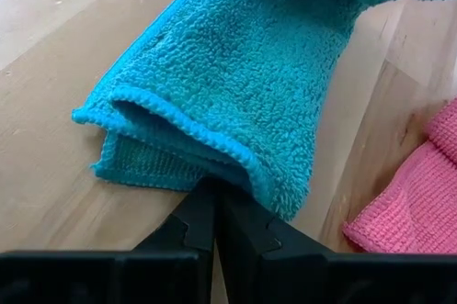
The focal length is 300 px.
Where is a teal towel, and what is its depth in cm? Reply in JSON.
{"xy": [204, 102], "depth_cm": 9.4}
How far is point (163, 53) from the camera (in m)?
0.10
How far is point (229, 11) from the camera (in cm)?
11.0
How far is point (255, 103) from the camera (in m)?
0.10
